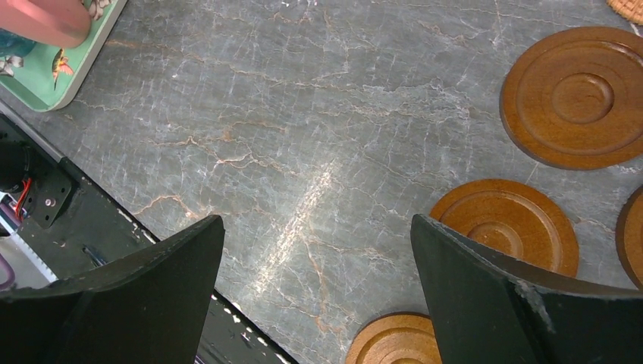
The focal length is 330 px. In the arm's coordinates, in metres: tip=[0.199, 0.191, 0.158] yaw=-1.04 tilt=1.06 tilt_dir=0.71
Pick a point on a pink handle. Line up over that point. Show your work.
Pink handle: at (52, 22)
Where the gripper would land: (369, 226)
Gap right in the image ~ -0.337 m
Gap up in the image ~ 0.227 m
Image right, in the arm's axes = (cos(yaw), sin(yaw)) = (cos(-1.04), sin(-1.04)) = (0.506, -0.862)
Image up, in the arm's axes = (-sin(yaw), cos(yaw)) = (0.862, 0.506)
Move = gap right * image right + gap up * image up = -0.337 * (0.506, -0.862) + 0.227 * (0.862, 0.506) = (0.025, 0.405) m
New position = tip + move = (0.199, 0.191) + (0.025, 0.405) = (0.224, 0.596) m
Length of the move = sqrt(0.025**2 + 0.405**2) = 0.406 m
Lined up before the move (within 0.02 m)? 0.406 >= 0.02, so no
